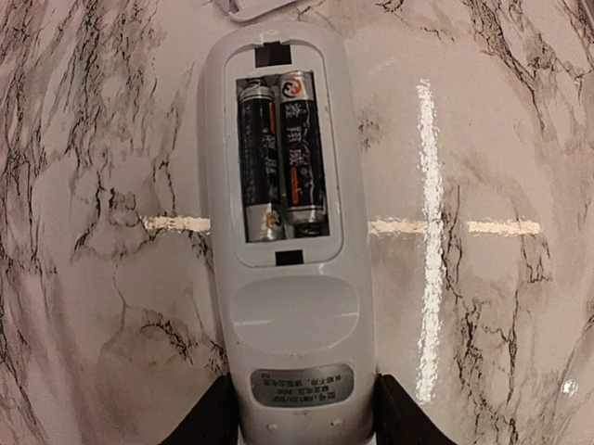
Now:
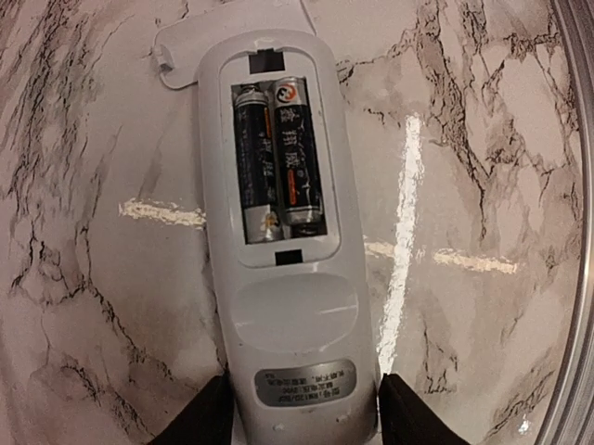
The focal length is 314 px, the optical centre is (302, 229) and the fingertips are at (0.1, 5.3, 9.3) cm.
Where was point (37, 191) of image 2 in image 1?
[101, 140]
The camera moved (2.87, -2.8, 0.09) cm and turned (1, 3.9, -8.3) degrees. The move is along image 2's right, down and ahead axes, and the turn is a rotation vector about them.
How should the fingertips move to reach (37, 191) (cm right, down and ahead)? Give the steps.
Same point in image 1: (101, 140)
Lens distortion: too large to triangulate
Estimated depth ≈ 9.4 cm
Right of the camera ≈ -10.6 cm
Down from the camera ≈ -1.5 cm
Offset = (right, down, depth) − fingertips = (-10.6, -1.5, 9.4) − (0.1, 5.3, 9.3) = (-10.7, -6.8, 0.1) cm
Between the fingers? no
